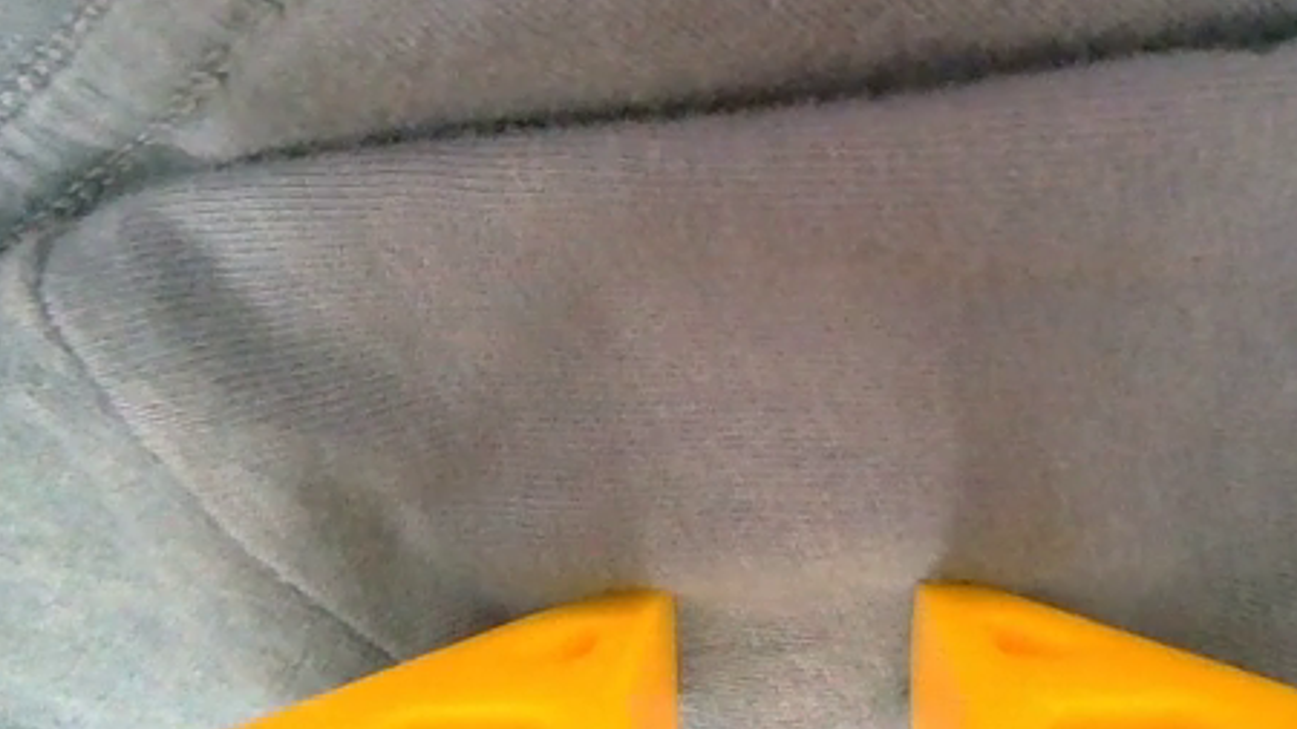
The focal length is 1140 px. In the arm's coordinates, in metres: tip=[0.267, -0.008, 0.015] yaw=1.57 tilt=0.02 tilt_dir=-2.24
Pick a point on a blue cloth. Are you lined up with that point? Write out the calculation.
Blue cloth: pixel (886, 96)
Where the gripper would land: (791, 642)
Error right in the image ≈ 0.007 m
Error up in the image ≈ 0.047 m
Image right, in the arm's axes = (cos(yaw), sin(yaw)) = (cos(1.57), sin(1.57)) = (0.001, 1.000)
Image up, in the arm's axes = (-sin(yaw), cos(yaw)) = (-1.000, 0.001)
Move = error right × image right + error up × image up = 0.007 × (0.001, 1.000) + 0.047 × (-1.000, 0.001) = (-0.047, 0.007) m
New position = tip + move = (0.267, -0.008) + (-0.047, 0.007) = (0.220, -0.001) m
Distance to move = √((-0.047)² + 0.007²) = 0.048 m
Lined up (within 0.02 m)? 0.048 ≥ 0.02, so no
